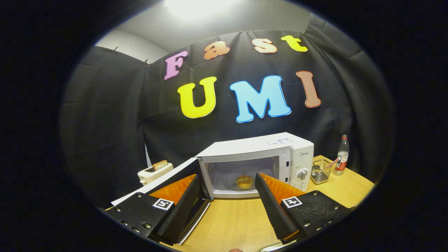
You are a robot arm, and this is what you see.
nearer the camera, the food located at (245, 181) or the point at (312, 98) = The food located at (245, 181).
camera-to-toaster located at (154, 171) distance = 42 cm.
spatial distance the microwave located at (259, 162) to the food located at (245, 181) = 18 cm.
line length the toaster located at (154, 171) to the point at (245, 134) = 56 cm.
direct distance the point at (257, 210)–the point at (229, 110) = 62 cm.
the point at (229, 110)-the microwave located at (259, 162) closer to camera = The microwave located at (259, 162).
